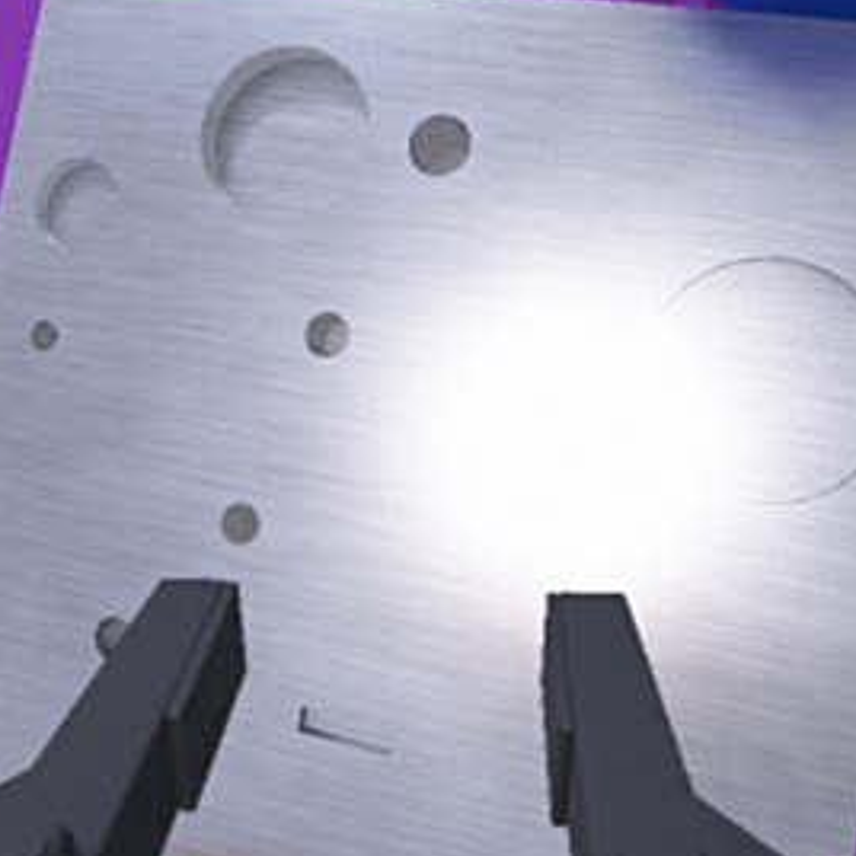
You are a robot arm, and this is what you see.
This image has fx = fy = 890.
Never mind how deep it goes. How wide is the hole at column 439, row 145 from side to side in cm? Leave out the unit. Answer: 1.4
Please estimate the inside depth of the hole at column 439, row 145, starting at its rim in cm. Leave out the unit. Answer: 1.7
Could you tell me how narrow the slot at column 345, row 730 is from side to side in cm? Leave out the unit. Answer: 0.6
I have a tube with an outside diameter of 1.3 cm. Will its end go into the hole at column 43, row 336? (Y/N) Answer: N.
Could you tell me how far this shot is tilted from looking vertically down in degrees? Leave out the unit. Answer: 13
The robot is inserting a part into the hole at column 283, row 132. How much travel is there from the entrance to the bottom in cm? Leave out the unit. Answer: 0.8
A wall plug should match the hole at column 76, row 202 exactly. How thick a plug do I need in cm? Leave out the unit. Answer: 2.3
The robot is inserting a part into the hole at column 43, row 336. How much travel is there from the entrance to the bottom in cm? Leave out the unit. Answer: 0.8
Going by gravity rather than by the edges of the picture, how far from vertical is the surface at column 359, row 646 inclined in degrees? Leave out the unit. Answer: 90
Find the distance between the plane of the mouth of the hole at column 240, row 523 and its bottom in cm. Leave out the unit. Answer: 1.2
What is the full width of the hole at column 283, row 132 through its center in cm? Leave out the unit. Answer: 4.2
